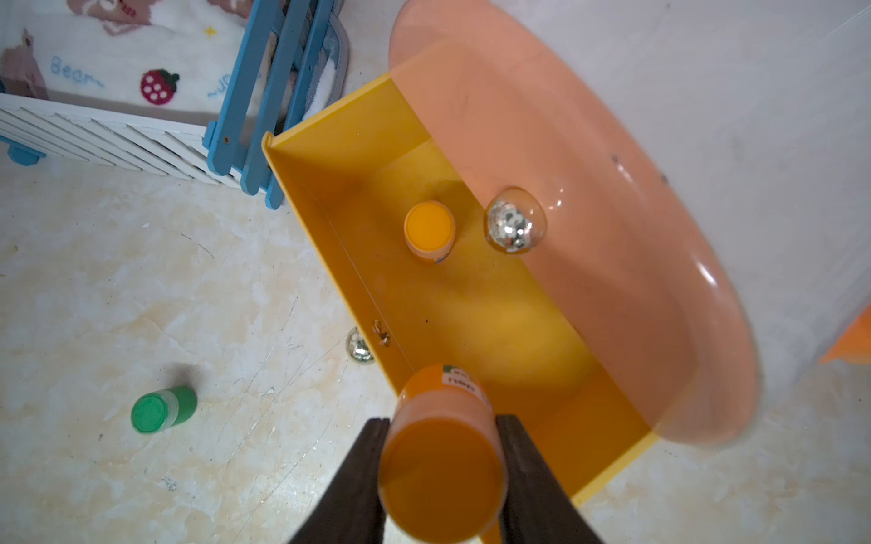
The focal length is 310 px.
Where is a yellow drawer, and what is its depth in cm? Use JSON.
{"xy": [358, 163], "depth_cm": 21.1}
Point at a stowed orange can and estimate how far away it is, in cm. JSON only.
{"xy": [442, 477], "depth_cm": 7.1}
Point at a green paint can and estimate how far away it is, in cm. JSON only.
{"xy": [164, 409], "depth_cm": 27.0}
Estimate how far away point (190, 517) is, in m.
0.286
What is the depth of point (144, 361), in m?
0.311
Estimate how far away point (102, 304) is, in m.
0.321
